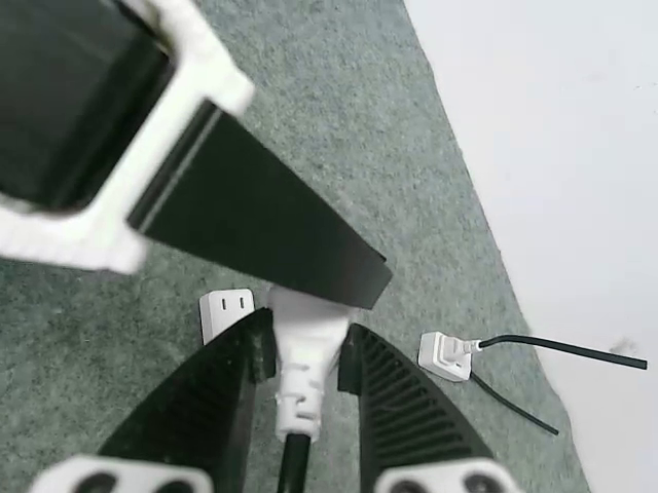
Q: How far into the scene is point (480, 230), counting from the camera in m?
A: 0.523
Q: How far into the scene is point (297, 443), counting from the camera in m?
A: 0.111
Q: How far into the scene is point (556, 152), counting from the camera in m?
A: 0.474
Q: How far into the scene is point (552, 184), counting from the camera in m?
A: 0.482
Q: How far into the scene is point (469, 210), counting from the camera in m?
A: 0.522
Q: How far into the scene is point (105, 291), counting from the camera in m?
A: 0.275
Q: Depth to point (232, 458), please. Give it in m.
A: 0.085
Q: Any idea how far point (552, 184) is from point (556, 152) in m?
A: 0.032
